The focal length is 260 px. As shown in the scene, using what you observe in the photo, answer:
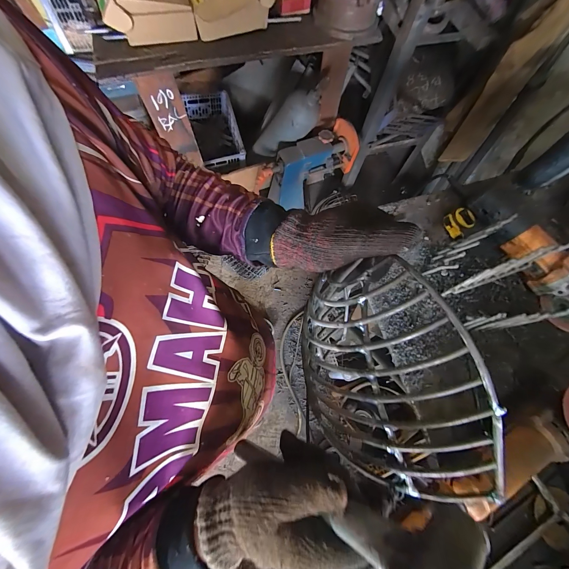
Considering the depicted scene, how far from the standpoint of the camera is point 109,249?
6.70 inches

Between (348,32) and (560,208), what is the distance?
2.730 ft

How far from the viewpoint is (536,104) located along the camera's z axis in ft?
3.017

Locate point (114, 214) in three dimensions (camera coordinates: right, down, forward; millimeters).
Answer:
(-115, -47, 178)

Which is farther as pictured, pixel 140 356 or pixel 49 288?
pixel 140 356

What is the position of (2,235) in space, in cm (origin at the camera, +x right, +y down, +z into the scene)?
(-12.7, -2.2, 11.8)

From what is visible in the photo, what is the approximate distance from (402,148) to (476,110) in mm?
452

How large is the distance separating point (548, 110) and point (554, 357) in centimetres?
95.0

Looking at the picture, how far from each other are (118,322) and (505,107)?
126.1 cm

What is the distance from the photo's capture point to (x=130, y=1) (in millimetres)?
708

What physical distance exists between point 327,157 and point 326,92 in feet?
0.783

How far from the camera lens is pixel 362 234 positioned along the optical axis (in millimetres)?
226

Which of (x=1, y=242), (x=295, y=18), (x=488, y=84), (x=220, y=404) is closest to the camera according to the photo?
(x=1, y=242)

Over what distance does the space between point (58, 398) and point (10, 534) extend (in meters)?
0.049

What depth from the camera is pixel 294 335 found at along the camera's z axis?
4.303 ft

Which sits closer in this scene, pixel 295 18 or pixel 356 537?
pixel 356 537

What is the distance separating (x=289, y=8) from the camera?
2.880 feet

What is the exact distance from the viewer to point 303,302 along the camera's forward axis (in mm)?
1365

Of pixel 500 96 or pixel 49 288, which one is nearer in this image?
pixel 49 288

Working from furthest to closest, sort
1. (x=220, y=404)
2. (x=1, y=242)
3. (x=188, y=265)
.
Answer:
1. (x=220, y=404)
2. (x=188, y=265)
3. (x=1, y=242)

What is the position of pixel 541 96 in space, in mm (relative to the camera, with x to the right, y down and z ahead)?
(877, -639, 898)

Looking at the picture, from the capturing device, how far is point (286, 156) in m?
1.153

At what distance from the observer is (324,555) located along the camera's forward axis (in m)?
0.184
